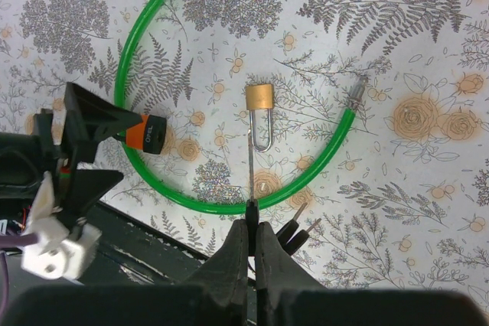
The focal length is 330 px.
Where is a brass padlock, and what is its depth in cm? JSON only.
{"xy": [259, 96], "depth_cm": 35.8}
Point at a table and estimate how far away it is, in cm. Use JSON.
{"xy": [464, 192], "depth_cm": 32.1}
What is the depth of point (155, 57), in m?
0.406
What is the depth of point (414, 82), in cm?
32.3
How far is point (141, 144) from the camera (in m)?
0.397
